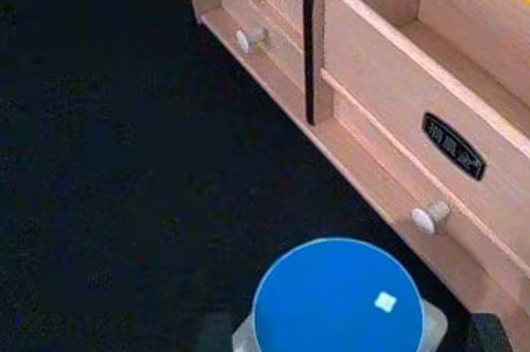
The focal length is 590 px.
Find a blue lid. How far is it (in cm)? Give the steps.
Pixel: (338, 306)
Edges: (254, 320), (421, 320)
Apparent size = 421 - 254 = 167 px
Real size ≈ 5.2 cm
Depth = focal length * real size / apparent size = 590 * 5.2 / 167 = 18.4 cm
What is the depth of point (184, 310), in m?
0.241
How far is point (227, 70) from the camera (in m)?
0.327
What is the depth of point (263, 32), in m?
0.305
